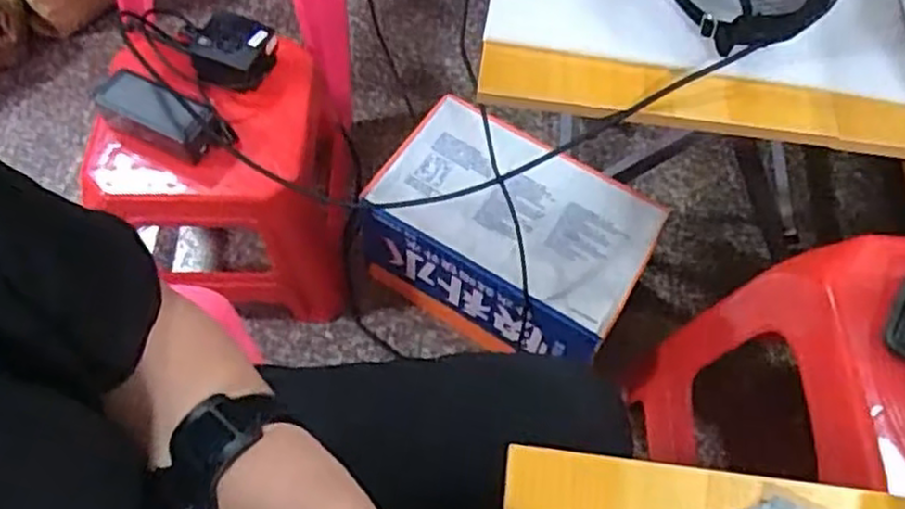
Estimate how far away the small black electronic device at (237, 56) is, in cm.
88.0
